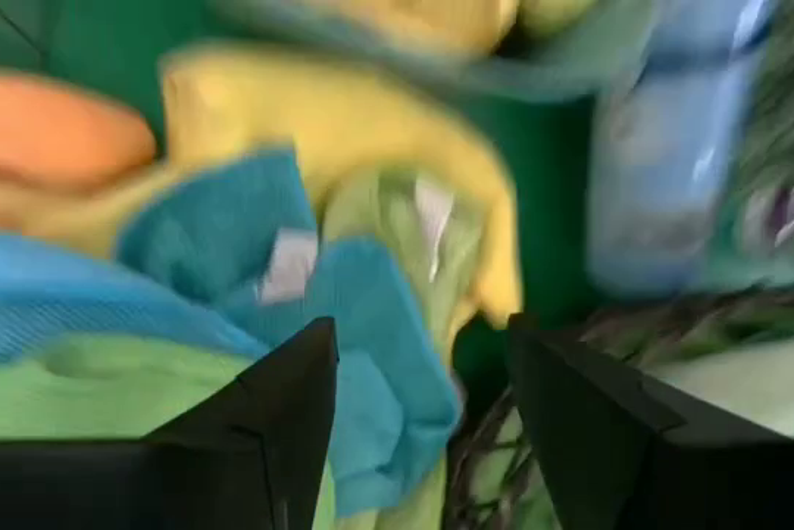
> In the camera view, which way is the green towel seen at (66,390) from the teal-blue towel seen at (344,308): left or right?
Left
> Answer farther or closer: relative to the camera, which way must the teal-blue towel seen at (344,308) move to reach the green towel seen at (66,390)?
Closer
> For the gripper to line itself up with the yellow towel seen at (344,133), does it need to move left or right?
Left
